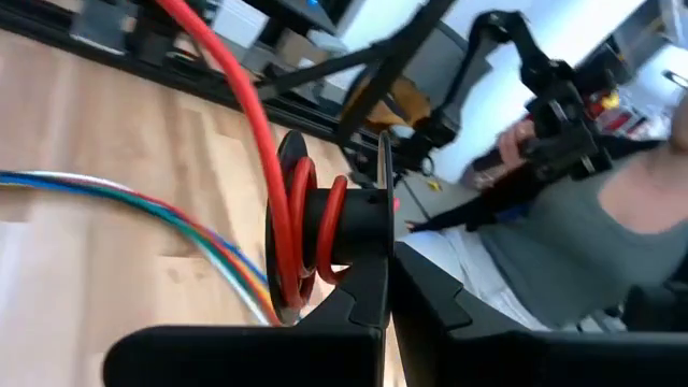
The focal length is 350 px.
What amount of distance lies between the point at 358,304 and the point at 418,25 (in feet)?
2.032

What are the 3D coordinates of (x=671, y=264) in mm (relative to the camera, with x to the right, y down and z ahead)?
(549, 115, 584)

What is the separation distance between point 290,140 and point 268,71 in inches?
25.62

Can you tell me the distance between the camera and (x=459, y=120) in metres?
0.801

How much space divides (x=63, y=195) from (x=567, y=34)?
362.5cm

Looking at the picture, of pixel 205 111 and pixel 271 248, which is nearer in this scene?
pixel 271 248

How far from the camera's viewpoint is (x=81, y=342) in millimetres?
233

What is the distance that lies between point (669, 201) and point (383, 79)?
53.3 centimetres

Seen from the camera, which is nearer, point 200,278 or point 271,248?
point 271,248

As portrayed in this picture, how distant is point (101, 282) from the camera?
0.267 meters

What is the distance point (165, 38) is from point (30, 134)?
0.218m

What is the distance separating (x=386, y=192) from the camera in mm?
115

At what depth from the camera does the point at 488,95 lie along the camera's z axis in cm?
304.8

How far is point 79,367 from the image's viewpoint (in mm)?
223

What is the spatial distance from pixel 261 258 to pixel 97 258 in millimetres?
151

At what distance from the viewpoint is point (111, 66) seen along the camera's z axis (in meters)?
0.455

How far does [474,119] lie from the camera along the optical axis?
3.186 metres

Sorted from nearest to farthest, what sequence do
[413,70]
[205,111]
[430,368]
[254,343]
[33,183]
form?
1. [254,343]
2. [430,368]
3. [33,183]
4. [205,111]
5. [413,70]

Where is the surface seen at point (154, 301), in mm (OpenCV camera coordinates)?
(-157, 85, 281)

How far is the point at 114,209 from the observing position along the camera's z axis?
316 millimetres

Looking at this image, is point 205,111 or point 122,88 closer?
point 122,88

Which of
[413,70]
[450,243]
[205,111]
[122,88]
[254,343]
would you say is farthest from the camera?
[413,70]

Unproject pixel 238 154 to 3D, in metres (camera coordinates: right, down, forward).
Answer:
(-0.154, -0.060, 0.491)
